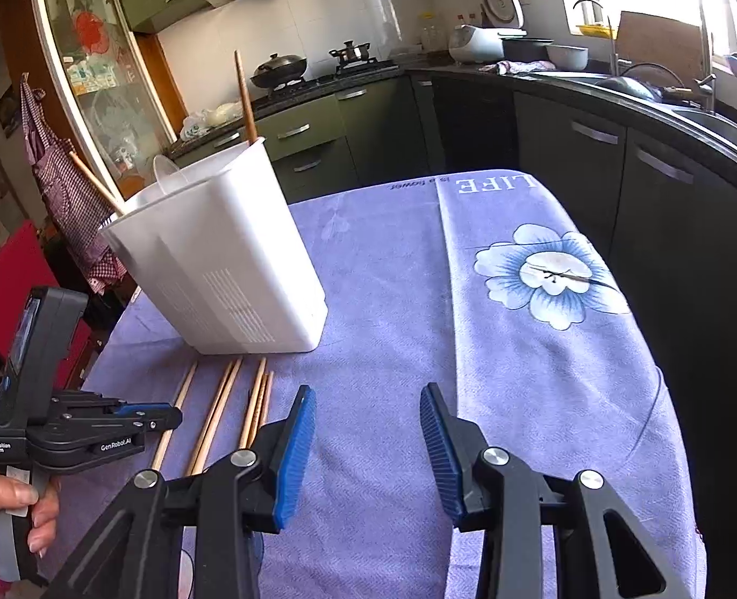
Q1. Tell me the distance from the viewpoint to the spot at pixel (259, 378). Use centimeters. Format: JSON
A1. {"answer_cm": 24.5}

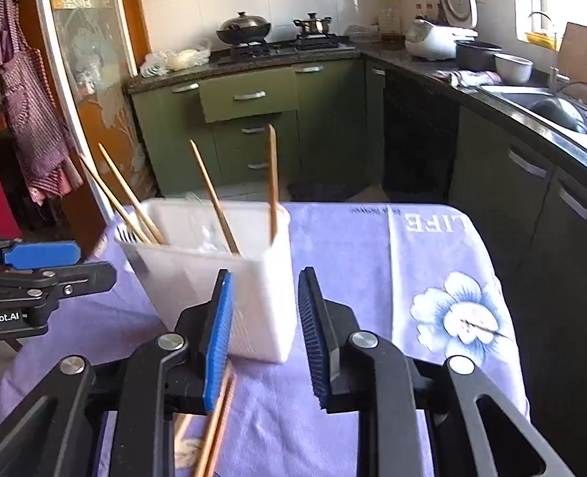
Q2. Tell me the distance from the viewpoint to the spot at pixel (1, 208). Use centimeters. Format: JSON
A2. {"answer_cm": 90.3}

